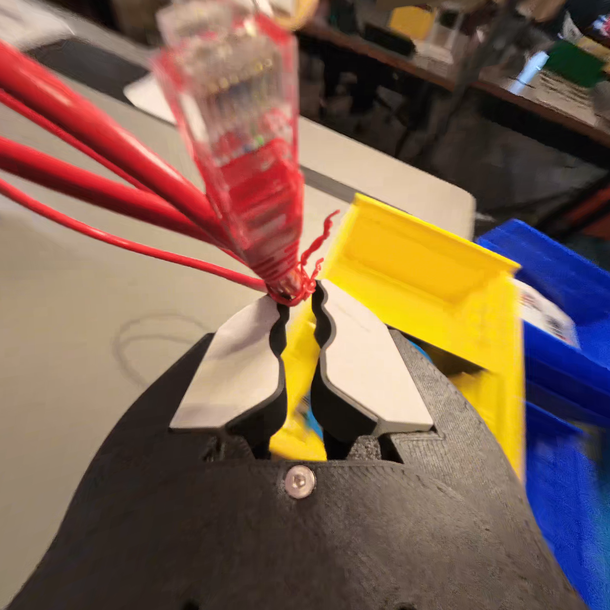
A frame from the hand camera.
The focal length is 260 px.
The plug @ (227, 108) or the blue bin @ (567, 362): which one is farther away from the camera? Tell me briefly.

the blue bin

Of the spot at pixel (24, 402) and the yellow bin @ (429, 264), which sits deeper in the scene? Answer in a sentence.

The yellow bin @ (429, 264), it's more distant.

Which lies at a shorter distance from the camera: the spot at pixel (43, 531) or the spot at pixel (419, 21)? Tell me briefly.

Should be the spot at pixel (43, 531).

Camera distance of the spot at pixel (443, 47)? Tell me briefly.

Looks like 130.8 centimetres.

